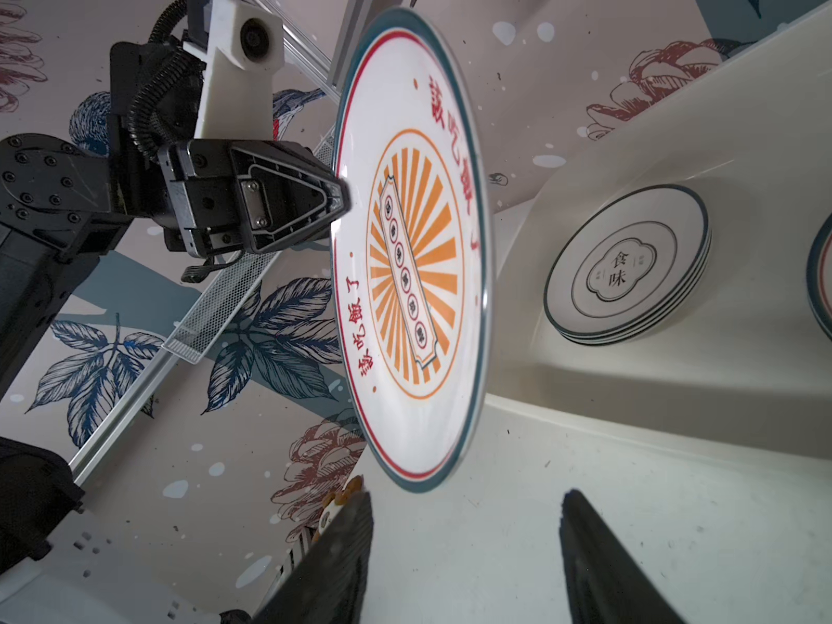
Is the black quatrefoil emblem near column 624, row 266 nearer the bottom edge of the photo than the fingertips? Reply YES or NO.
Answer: NO.
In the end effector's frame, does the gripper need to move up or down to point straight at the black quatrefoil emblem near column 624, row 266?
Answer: Down.
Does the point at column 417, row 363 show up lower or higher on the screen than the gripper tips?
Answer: Higher.
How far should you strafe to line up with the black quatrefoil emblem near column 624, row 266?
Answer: 171 millimetres right.
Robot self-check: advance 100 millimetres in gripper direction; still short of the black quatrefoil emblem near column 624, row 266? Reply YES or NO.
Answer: YES.
